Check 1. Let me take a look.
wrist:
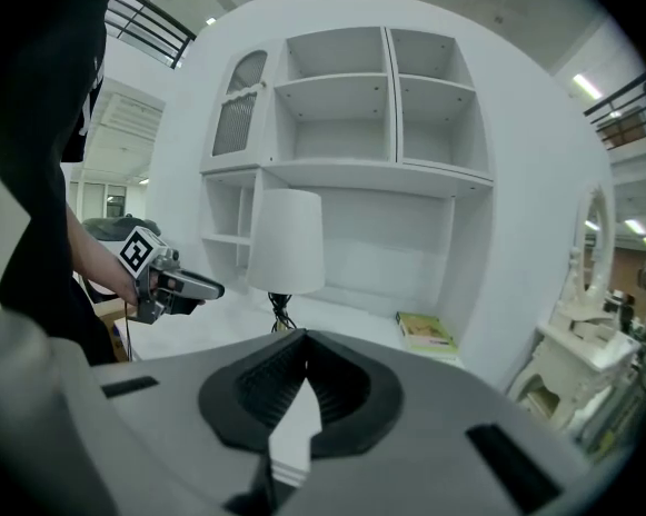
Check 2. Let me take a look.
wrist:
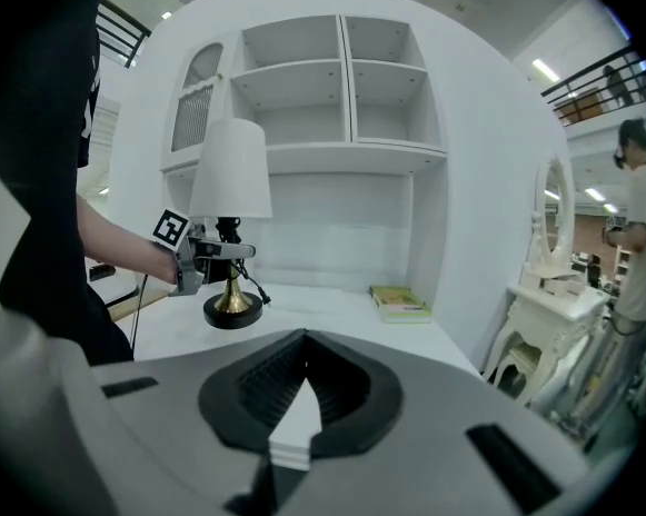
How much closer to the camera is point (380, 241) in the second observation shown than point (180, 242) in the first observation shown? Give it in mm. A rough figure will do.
171mm
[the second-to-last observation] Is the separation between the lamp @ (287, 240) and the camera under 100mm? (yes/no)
no
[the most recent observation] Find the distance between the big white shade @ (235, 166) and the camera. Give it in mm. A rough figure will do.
245mm
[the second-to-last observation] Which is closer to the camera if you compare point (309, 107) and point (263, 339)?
point (263, 339)
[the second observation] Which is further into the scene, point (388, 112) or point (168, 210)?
point (388, 112)
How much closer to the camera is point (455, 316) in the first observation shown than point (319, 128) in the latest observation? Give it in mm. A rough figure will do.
133mm
